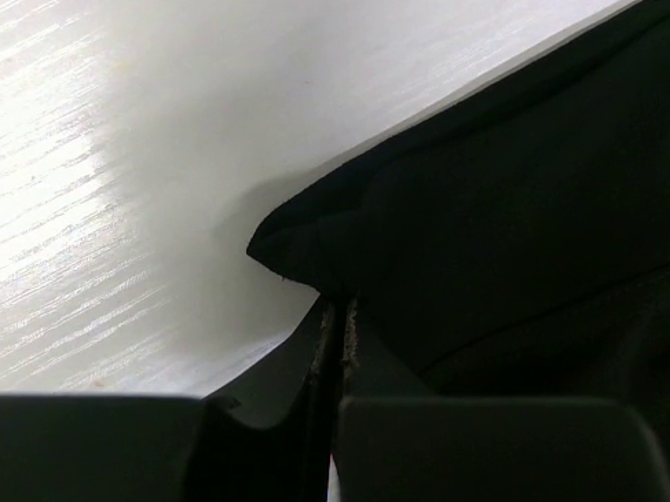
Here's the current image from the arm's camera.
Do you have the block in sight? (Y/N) N
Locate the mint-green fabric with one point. No mint-green fabric in this image
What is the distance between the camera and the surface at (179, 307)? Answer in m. Approx. 0.144 m
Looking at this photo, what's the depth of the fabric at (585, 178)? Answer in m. Approx. 0.153 m
